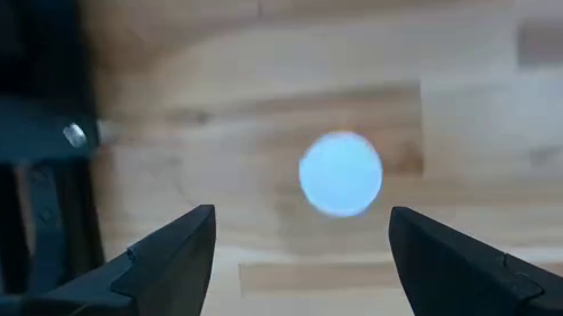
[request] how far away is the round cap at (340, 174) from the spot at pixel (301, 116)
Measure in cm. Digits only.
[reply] 6.7
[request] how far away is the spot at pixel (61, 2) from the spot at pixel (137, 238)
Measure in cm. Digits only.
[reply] 12.8
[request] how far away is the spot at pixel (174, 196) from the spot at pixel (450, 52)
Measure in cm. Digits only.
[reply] 15.5
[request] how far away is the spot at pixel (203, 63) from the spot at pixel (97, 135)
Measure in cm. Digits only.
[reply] 6.4
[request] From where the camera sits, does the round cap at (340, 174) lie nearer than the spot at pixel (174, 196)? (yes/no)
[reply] Yes
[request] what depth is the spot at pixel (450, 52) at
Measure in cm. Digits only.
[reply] 16.4
